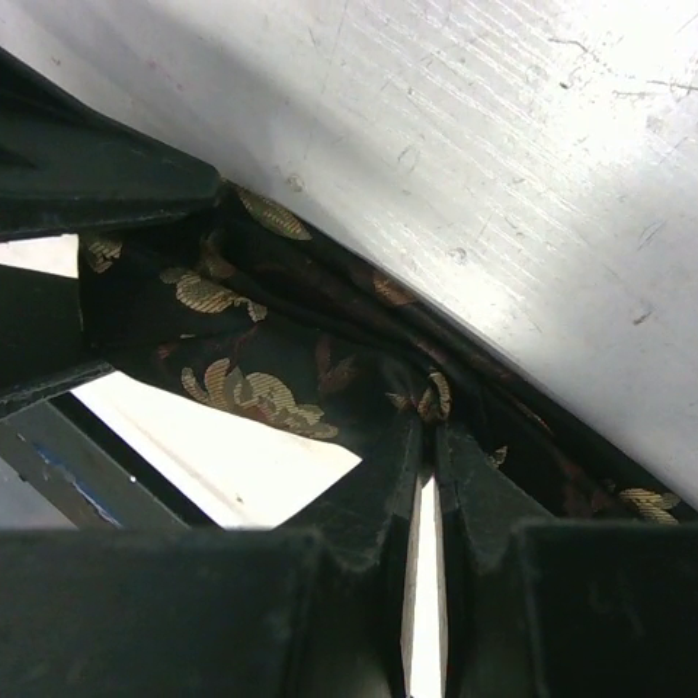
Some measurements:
Work out how far the fabric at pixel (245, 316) is from the camera's viewpoint. Use a full sentence. The camera depth at the fabric is 15 cm.
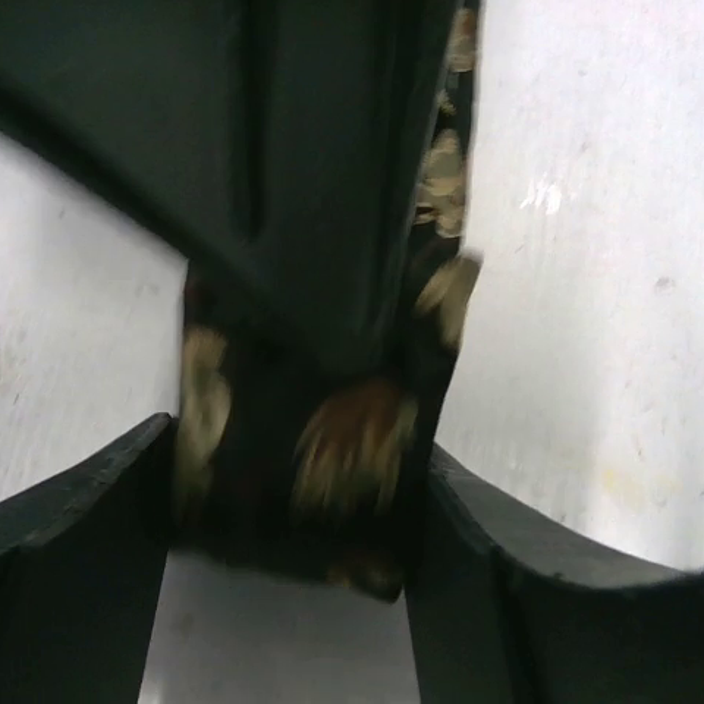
Work out how far the fabric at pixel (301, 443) is from the camera's viewpoint. Use a full sentence. The camera depth at the fabric is 11 cm.
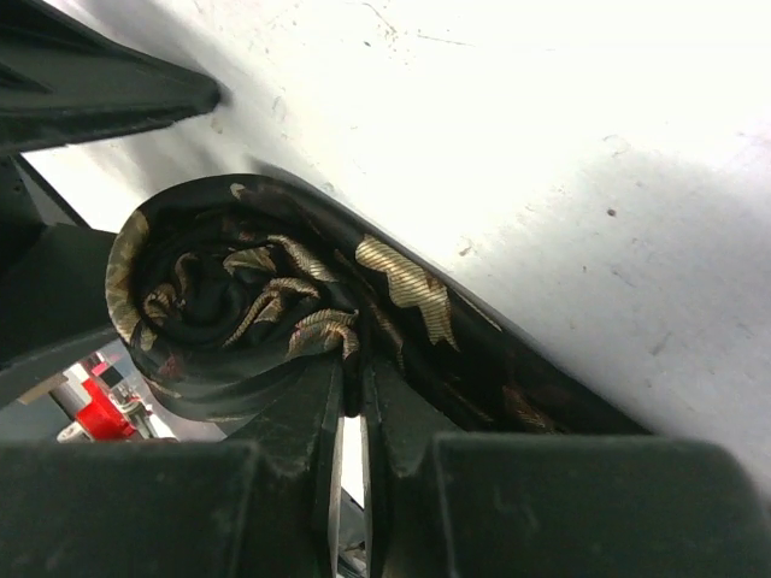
Work out how far the fabric at pixel (255, 282) is from the camera's viewpoint. Use a full sentence. The camera depth at the fabric at pixel (255, 282) is 13 cm.
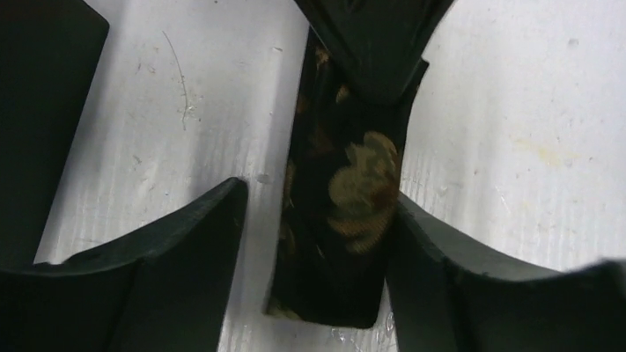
Work out how far the fabric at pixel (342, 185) is from the camera's viewpoint. Use a full sentence. The camera depth at the fabric is 12 cm.
